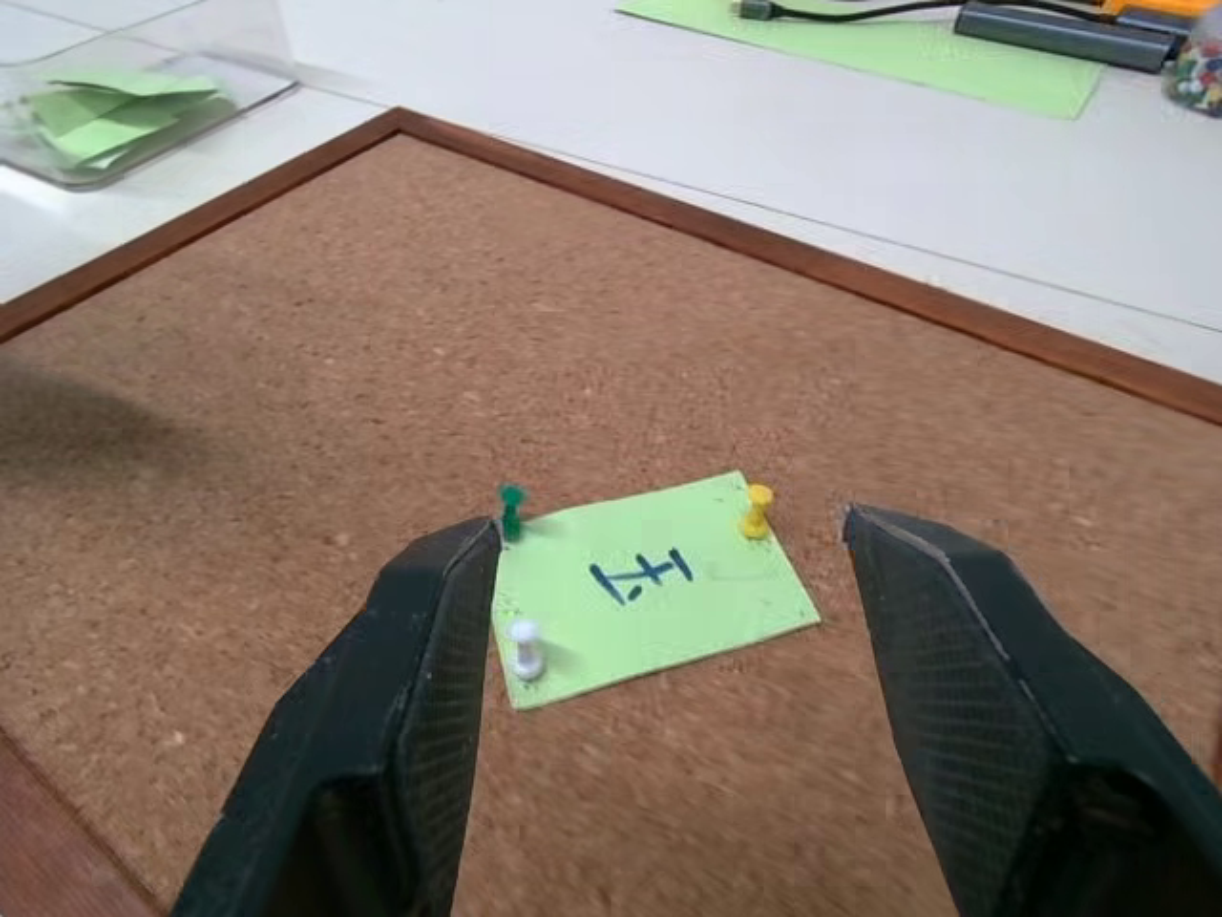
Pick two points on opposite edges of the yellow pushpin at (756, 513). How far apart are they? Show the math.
Physical size ≈ 1.5 cm
Edge pixels: (753, 539), (760, 484)
Apparent size = √((760 − 753)² + (539 − 484)²) = 55 px
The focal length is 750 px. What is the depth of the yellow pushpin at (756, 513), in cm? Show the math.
Depth = focal length × physical size ÷ apparent size = 750 × 1.5 ÷ 55 = 20.5 cm
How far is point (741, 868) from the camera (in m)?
0.145
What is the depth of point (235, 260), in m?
0.285
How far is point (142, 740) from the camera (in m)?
0.161
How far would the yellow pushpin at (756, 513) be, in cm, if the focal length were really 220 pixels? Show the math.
Depth = focal length × physical size ÷ apparent size = 220 × 1.5 ÷ 55 = 6.0 cm
